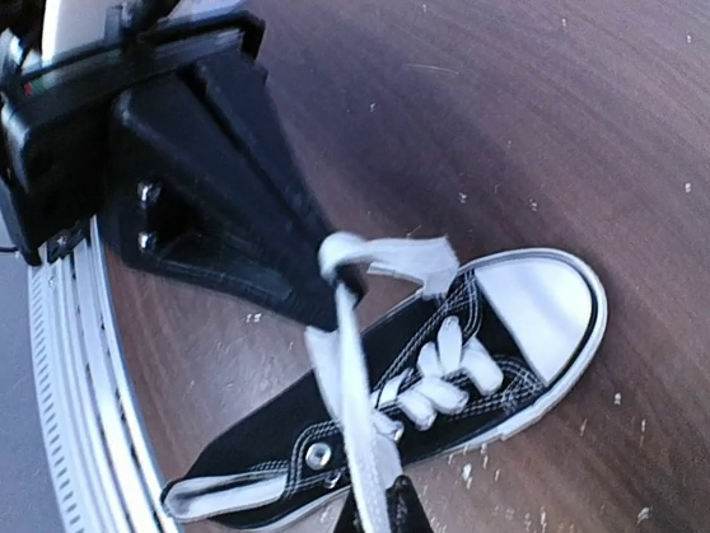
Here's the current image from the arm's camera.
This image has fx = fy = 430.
What's the distance from my viewpoint to point [467, 470] (centimetres)? Format: JSON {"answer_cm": 20.8}
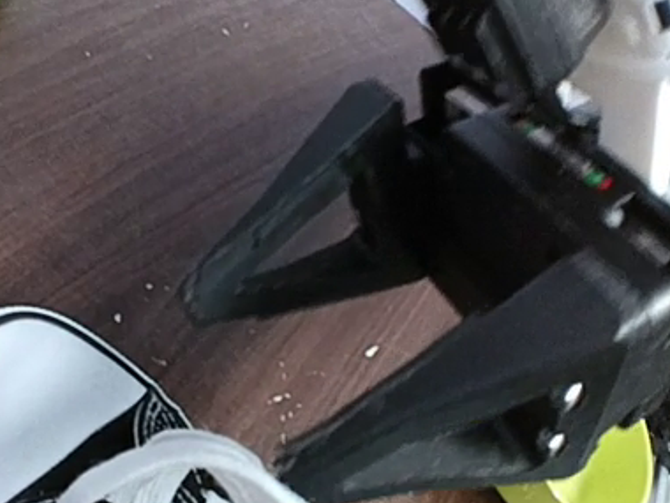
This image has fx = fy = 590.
What's the distance from my viewpoint to point [166, 237] (centimetres)? Format: JSON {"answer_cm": 26.3}
